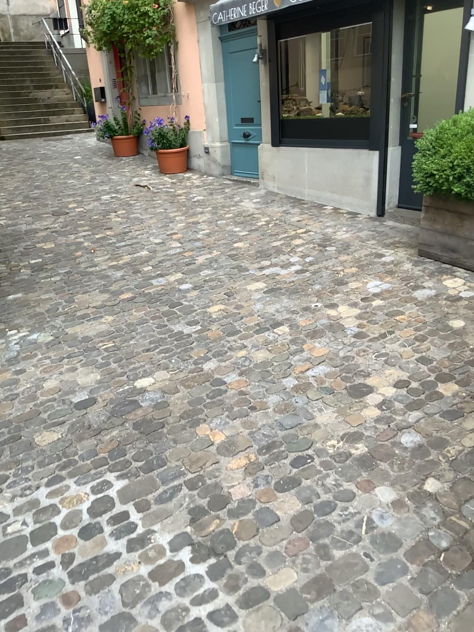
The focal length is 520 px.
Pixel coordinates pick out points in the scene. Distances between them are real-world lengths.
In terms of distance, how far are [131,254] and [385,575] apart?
144 inches

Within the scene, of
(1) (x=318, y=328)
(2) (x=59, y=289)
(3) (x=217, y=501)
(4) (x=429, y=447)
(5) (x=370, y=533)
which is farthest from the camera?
(2) (x=59, y=289)

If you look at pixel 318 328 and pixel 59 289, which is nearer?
pixel 318 328

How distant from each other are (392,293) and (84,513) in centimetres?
256

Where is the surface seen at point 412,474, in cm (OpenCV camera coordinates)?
(71, 67, 212)

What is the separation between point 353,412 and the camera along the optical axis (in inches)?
98.6

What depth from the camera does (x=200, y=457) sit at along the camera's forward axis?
228 centimetres

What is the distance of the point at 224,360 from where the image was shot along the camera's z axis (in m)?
3.02

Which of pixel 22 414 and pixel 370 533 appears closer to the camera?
pixel 370 533

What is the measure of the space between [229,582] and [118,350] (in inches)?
68.5

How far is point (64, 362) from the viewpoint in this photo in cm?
308

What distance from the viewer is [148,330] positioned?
11.1ft

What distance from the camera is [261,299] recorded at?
376 centimetres

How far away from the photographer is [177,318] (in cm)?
354

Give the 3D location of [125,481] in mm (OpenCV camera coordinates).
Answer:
(-454, 711, 2160)

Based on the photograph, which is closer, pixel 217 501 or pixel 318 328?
pixel 217 501

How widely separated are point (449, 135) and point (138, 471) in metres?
3.18

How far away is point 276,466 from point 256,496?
185mm

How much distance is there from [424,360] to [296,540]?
4.68ft

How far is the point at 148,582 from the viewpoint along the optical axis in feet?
5.67

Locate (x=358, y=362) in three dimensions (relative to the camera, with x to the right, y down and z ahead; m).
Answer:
(0.68, 0.30, 2.91)

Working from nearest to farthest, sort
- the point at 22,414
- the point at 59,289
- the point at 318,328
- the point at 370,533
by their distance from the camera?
the point at 370,533, the point at 22,414, the point at 318,328, the point at 59,289

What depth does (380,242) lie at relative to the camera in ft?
15.6
